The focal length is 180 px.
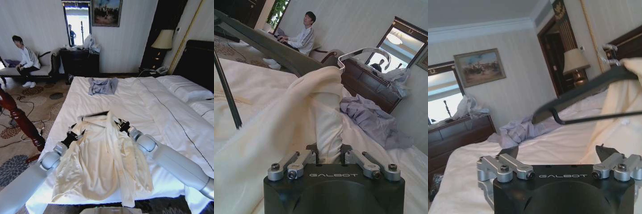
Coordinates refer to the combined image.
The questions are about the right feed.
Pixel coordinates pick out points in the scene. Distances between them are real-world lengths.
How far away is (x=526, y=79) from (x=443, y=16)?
5.683ft

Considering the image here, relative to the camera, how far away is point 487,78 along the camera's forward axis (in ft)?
11.167

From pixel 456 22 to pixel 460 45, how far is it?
1.214ft

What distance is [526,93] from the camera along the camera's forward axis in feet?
12.057

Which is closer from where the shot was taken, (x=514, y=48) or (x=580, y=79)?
(x=580, y=79)

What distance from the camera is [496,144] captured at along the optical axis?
1209 millimetres

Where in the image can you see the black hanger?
(592, 87)

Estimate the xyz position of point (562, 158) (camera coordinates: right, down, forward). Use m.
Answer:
(0.091, 0.170, 0.573)

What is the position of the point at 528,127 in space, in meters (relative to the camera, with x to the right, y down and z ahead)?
(-0.039, 0.121, 1.030)

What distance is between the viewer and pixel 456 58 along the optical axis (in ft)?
10.626

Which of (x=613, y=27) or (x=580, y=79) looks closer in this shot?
(x=613, y=27)

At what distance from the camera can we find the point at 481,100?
131.85 inches

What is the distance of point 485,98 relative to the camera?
132.94 inches

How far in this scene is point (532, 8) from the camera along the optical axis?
344.2cm

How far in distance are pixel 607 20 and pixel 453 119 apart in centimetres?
261.4

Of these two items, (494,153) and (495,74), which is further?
(495,74)

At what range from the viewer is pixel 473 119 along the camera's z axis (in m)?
2.824

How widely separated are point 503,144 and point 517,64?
113.73 inches
